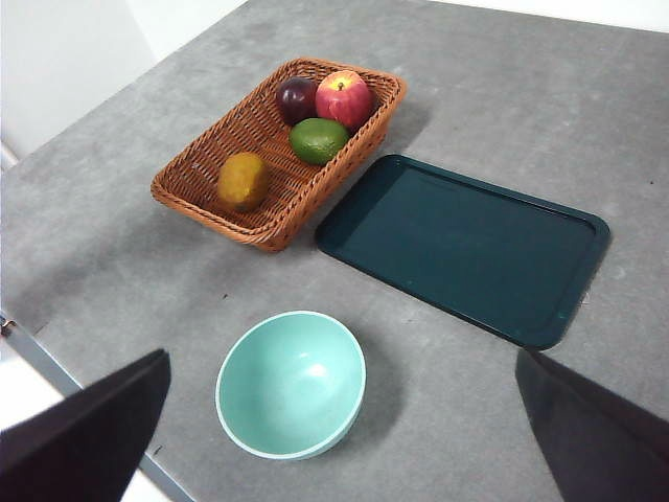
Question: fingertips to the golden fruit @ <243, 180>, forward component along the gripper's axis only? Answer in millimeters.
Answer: Something like 415 millimeters.

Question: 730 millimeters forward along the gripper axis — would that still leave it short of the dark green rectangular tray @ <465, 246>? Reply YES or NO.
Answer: NO

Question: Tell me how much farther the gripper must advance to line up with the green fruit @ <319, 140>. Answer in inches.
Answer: Approx. 17.5 inches.

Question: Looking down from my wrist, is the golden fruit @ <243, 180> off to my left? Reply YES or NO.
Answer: YES

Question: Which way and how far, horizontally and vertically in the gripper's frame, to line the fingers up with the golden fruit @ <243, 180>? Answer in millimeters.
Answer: To center the golden fruit @ <243, 180> on the tool axis, the gripper moves 112 millimeters to the left and 46 millimeters down.

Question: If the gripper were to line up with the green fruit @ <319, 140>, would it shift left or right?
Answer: Confirmed: left.

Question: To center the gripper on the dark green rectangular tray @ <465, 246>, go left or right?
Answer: That's right.

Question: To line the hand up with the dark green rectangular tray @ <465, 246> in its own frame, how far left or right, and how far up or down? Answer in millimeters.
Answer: You'd move 124 millimeters to the right and 98 millimeters down.

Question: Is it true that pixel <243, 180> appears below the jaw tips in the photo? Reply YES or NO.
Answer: NO.

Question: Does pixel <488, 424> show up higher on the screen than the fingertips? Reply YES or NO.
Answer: NO.

